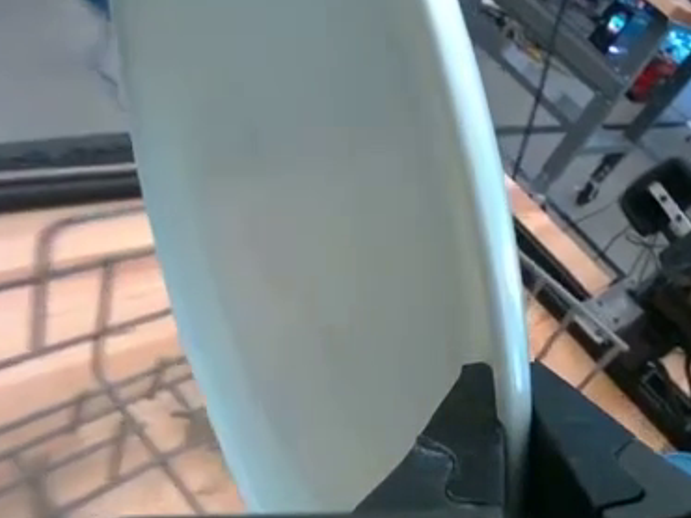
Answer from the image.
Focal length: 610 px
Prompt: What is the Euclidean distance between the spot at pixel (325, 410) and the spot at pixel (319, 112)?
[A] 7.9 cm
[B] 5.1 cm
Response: [A] 7.9 cm

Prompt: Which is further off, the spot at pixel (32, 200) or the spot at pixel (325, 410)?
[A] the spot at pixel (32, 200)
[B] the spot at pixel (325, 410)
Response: [A] the spot at pixel (32, 200)

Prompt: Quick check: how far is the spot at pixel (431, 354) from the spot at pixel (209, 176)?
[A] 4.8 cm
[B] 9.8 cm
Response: [B] 9.8 cm

